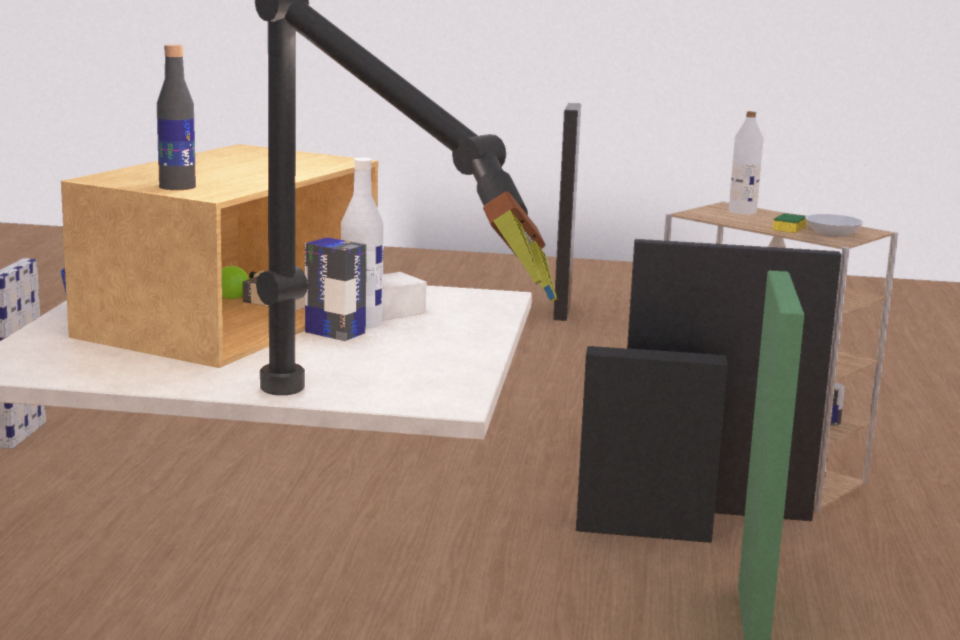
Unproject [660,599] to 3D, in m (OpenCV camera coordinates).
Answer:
(0.460, 0.713, 3.516)

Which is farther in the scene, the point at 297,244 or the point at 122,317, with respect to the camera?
the point at 297,244

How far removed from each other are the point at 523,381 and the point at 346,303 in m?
2.810

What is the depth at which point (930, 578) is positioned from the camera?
145.02 inches

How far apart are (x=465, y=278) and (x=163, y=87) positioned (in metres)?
4.424

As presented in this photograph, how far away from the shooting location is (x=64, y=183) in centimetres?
229.3

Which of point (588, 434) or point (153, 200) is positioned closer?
point (153, 200)

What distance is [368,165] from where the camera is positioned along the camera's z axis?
95.59 inches

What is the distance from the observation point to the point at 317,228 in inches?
105.63

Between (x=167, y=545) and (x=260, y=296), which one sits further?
(x=167, y=545)

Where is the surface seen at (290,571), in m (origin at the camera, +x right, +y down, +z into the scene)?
(-0.494, 0.656, 3.596)

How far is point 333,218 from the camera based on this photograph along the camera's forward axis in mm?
2661

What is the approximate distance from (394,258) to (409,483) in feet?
9.522

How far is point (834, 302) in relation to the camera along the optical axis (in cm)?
382.9

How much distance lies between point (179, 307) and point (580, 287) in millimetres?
4395

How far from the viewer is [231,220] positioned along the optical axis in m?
2.744

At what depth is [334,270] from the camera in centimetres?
238.1
